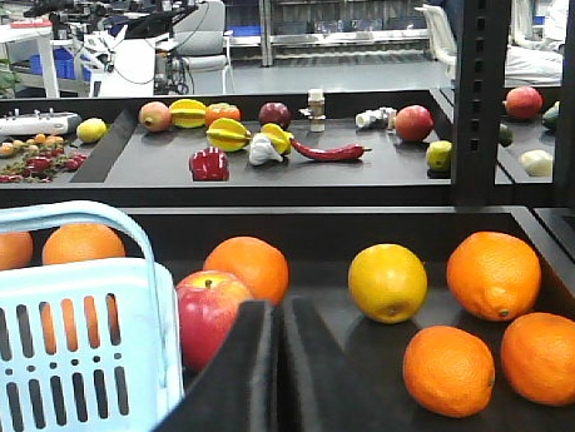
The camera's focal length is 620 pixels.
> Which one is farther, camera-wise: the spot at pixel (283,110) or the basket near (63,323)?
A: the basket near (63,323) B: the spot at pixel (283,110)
B: the spot at pixel (283,110)
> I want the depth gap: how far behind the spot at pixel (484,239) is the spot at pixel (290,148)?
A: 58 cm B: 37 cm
A: 58 cm
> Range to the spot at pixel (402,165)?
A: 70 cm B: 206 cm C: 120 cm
C: 120 cm
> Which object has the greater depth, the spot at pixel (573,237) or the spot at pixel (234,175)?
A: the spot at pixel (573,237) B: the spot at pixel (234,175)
B: the spot at pixel (234,175)
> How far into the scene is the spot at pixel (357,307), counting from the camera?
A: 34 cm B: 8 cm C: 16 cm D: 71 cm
D: 71 cm
